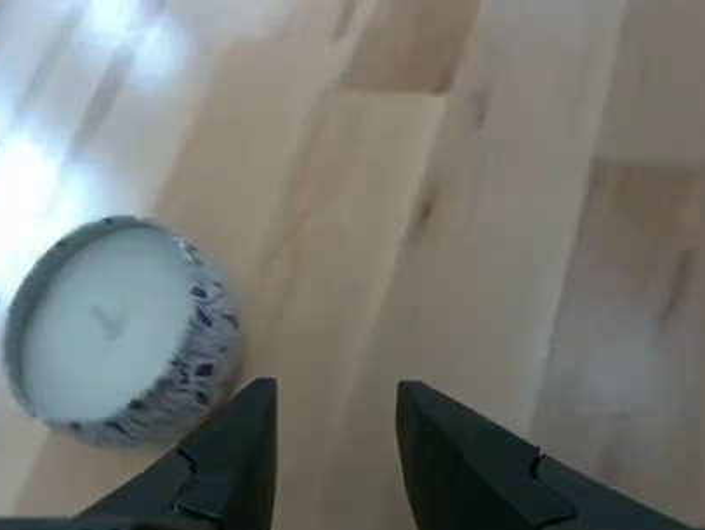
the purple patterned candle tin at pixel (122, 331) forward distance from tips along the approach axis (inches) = 1.5
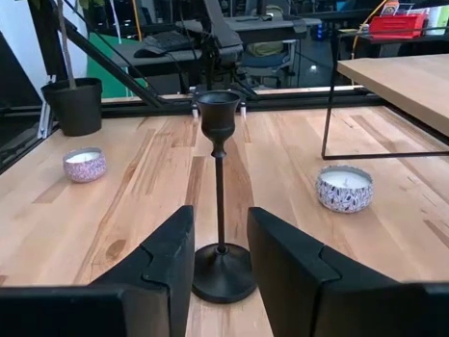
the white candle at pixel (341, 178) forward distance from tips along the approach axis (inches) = 9.8
